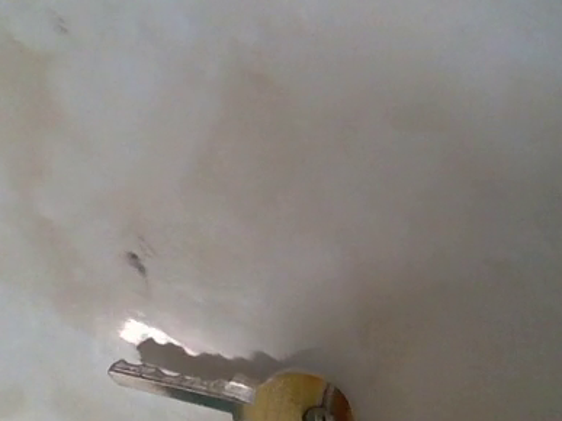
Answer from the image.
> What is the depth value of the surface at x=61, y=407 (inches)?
4.0 in
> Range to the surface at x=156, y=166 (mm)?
93 mm
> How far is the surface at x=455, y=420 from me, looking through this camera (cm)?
8.7 cm
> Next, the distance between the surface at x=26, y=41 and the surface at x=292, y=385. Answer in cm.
6.9 cm
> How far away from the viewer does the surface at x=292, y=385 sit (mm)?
91 mm
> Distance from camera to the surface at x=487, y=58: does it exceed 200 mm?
no
